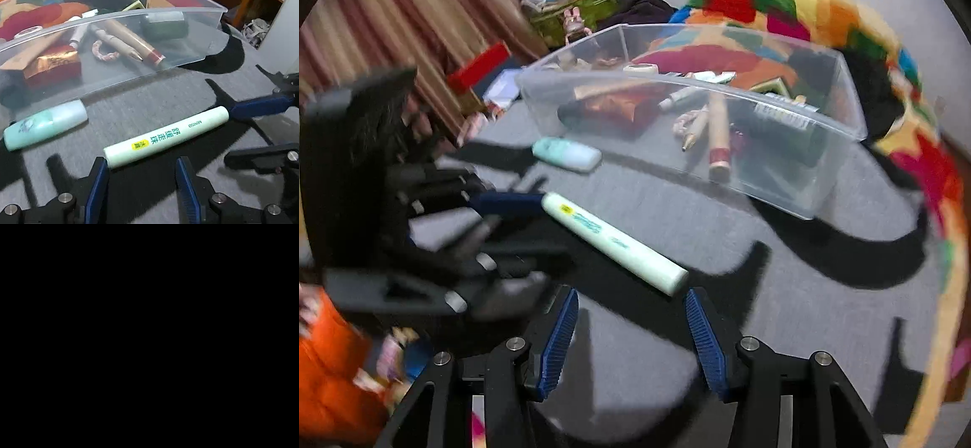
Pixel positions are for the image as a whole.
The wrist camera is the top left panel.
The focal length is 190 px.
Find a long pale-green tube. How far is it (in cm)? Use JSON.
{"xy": [166, 137], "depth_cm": 13.1}
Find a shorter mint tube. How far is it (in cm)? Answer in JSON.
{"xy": [45, 125], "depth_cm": 13.0}
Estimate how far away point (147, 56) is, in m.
0.17
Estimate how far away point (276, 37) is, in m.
1.02
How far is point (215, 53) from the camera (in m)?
0.24
